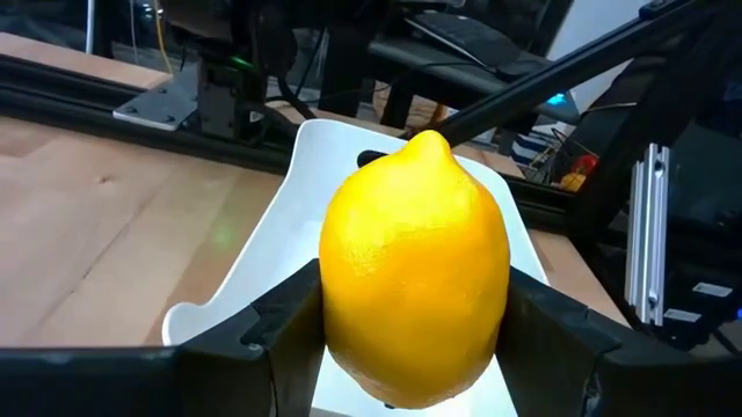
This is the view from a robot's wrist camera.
As shown by the wrist cam, the gripper reaches the white tray seen at <194, 319> in aim by moving down.
Centering the tool tip on the white tray seen at <194, 319> calls for a sideways translation of 6.8 cm to the left.
Viewed through the wrist-mounted camera, the lemon seen at <415, 253> is displaced vertically from the gripper's boresight by 2.0 cm up.
